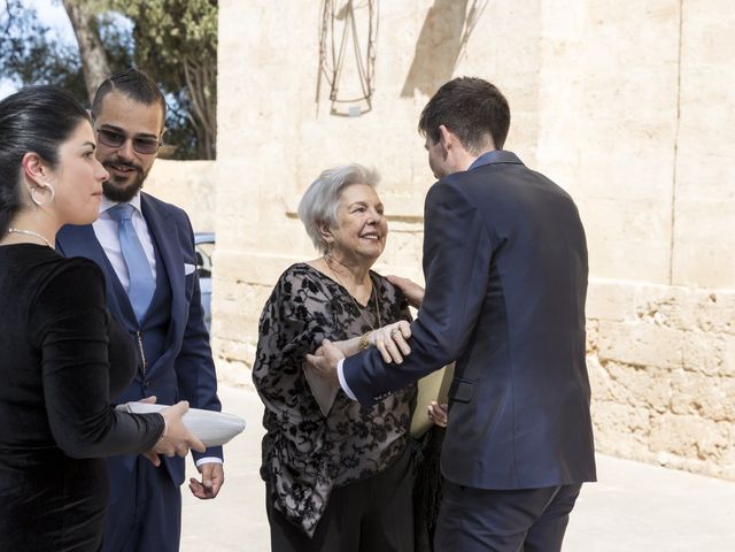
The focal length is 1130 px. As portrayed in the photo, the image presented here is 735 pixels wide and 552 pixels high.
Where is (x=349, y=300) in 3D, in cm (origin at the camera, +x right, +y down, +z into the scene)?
(-6, 8, 358)

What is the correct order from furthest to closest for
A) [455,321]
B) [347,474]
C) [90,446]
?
1. [347,474]
2. [455,321]
3. [90,446]

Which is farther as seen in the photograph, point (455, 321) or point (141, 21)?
point (141, 21)

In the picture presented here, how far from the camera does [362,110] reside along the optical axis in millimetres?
8930

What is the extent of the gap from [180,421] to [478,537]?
841 mm

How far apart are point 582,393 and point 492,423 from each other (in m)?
0.29

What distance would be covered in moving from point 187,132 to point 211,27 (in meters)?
5.07

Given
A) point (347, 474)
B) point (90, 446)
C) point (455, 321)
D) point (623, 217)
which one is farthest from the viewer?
point (623, 217)

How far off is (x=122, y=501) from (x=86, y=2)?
63.9 ft

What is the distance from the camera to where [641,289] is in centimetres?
686

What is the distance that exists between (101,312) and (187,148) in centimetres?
2407

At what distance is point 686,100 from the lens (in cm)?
670

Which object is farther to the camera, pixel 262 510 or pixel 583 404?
pixel 262 510

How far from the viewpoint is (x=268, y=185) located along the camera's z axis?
9984 mm

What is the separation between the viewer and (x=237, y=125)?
1030 centimetres

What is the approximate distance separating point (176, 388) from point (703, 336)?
4.21 metres

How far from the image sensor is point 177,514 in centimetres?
305

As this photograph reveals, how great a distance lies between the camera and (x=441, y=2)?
8.14 metres

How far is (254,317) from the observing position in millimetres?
9906

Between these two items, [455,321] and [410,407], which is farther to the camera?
[410,407]

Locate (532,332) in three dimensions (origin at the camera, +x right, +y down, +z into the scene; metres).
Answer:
(0.41, 0.14, 2.82)

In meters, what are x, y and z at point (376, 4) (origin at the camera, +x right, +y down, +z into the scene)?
(0.07, -2.10, 8.77)

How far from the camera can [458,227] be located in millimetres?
2828
